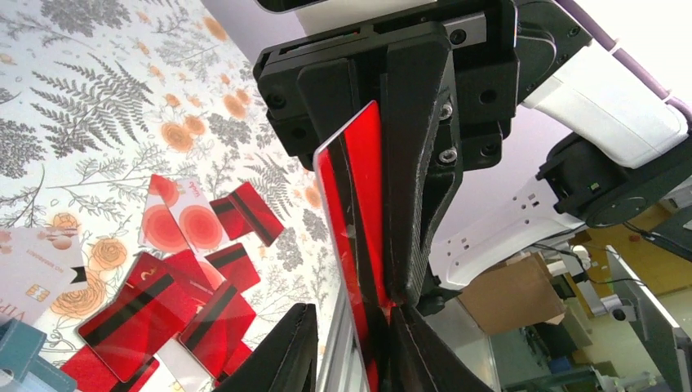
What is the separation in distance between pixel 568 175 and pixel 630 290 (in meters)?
0.63

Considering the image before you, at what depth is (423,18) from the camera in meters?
0.13

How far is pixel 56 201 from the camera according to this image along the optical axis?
28.6cm

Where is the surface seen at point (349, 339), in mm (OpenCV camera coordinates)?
(3, 210, 513)

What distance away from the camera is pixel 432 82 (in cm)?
10.5

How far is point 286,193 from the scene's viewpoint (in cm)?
55.9

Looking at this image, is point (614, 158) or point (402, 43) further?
point (614, 158)

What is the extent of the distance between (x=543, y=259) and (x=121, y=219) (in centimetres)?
94.3

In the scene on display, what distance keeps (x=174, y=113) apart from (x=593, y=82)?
1.429 ft

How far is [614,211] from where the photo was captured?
1.147ft

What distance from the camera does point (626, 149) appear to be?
302mm

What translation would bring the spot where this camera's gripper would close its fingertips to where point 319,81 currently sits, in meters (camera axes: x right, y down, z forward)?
(-0.011, -0.072, 0.023)

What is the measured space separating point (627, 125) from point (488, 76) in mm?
221

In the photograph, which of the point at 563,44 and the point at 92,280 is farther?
the point at 92,280

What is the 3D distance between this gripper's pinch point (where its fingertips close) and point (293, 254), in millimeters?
416

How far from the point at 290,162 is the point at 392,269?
53.7cm

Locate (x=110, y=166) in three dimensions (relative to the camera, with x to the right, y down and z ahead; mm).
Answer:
(-229, -28, 338)

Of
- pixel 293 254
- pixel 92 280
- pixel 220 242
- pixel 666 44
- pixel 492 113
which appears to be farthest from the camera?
pixel 666 44

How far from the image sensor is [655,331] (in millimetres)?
693

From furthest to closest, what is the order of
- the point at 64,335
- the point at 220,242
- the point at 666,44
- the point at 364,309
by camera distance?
the point at 666,44 → the point at 220,242 → the point at 64,335 → the point at 364,309

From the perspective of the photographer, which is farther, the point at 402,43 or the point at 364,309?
the point at 402,43

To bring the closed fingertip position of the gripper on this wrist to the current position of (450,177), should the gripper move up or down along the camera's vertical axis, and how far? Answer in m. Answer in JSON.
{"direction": "up", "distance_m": 0.041}

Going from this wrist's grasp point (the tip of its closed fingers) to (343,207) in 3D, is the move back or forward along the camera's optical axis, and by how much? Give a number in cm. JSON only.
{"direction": "back", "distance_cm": 2.2}

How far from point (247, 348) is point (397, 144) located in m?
0.34

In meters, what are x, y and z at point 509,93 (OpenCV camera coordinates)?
(0.064, -0.040, 0.139)

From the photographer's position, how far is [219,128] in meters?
0.50

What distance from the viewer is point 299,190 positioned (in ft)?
1.95
